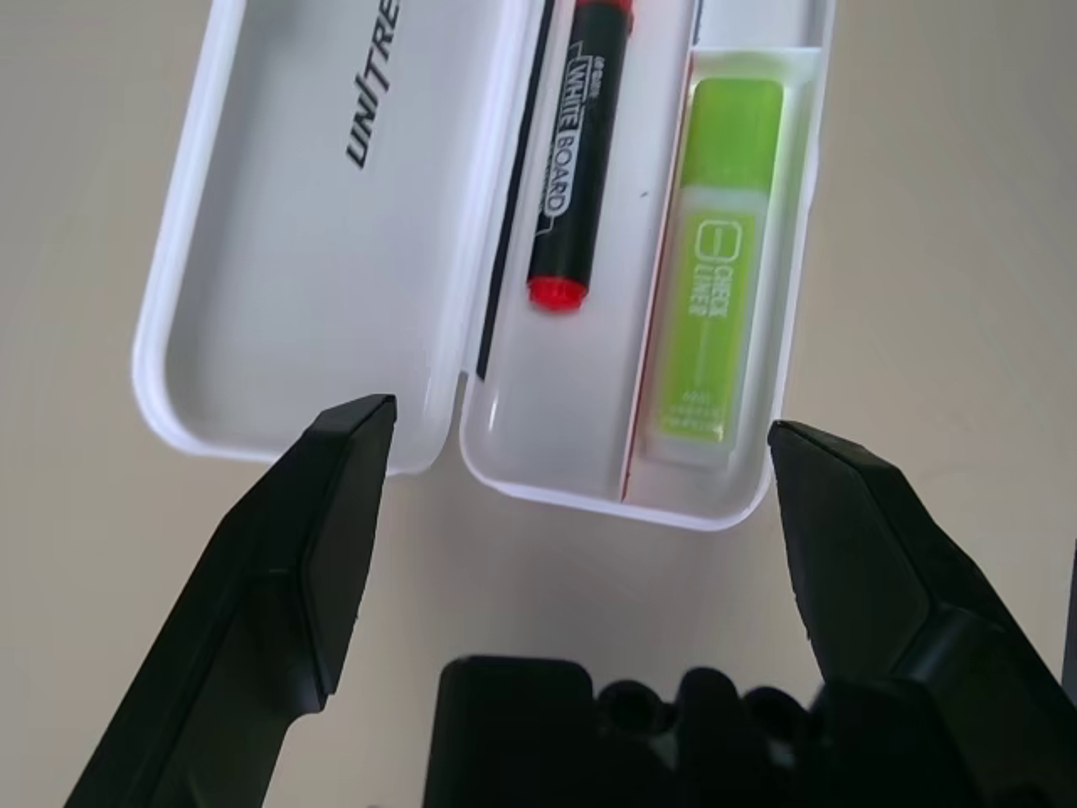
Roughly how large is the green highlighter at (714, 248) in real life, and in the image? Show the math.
True span ≈ 11.2 cm
Edges: (684, 461), (738, 80)
Span in pixels = √((738 - 684)² + (461 - 80)²) = 385 px
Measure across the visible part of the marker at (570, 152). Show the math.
True span ≈ 1.7 cm
Edges: (551, 149), (607, 158)
Span in pixels = √((607 - 551)² + (158 - 149)²) = 57 px
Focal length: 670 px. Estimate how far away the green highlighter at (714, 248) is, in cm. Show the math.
Distance = focal length · true span / span in pixels = 670 · 11.2 / 385 = 19.5 cm
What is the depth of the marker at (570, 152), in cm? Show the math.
Distance = focal length · true span / span in pixels = 670 · 1.7 / 57 = 20.0 cm
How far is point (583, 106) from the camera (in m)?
0.197
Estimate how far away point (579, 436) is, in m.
0.191
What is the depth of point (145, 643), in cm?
21.5
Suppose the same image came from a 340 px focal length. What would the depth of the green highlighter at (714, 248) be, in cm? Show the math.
Distance = focal length · true span / span in pixels = 340 · 11.2 / 385 = 9.9 cm
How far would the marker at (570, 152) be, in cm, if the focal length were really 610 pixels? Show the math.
Distance = focal length · true span / span in pixels = 610 · 1.7 / 57 = 18.2 cm
